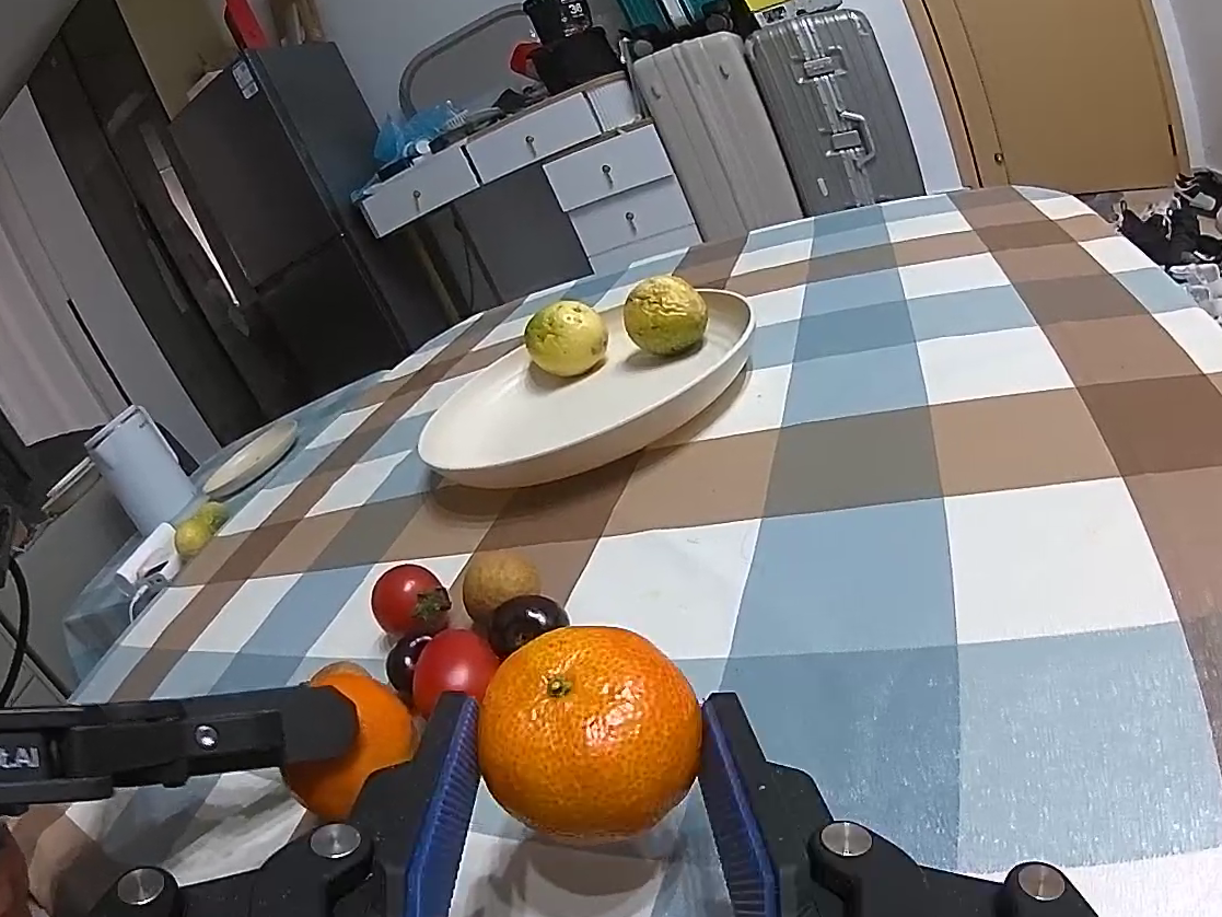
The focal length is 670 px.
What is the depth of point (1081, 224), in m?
0.331
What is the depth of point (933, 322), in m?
0.299
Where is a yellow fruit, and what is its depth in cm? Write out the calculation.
Pixel: (565, 337)
Edges: (530, 356), (603, 320)
Apparent size = √((603 - 530)² + (356 - 320)²) = 81 px
Real size ≈ 5.0 cm
Depth = focal length · real size / apparent size = 670 · 5.0 / 81 = 41.4 cm
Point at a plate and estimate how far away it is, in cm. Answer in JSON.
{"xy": [255, 456], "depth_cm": 104.2}
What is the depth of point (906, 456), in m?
0.225
